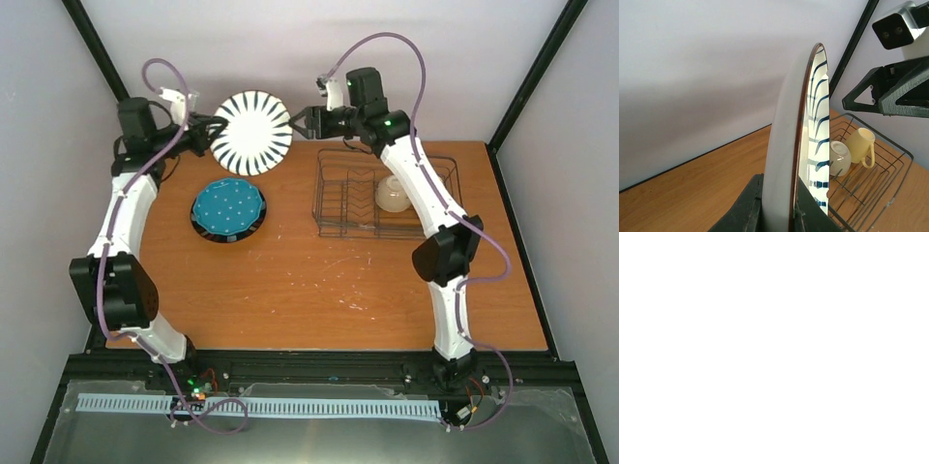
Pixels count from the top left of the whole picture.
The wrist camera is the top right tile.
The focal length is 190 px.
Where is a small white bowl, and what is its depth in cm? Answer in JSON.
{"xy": [839, 156], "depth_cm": 55.7}
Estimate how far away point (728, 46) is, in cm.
39.5
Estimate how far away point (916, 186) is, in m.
0.65
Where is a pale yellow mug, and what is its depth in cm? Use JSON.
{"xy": [862, 144], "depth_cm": 58.9}
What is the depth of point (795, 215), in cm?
5.9
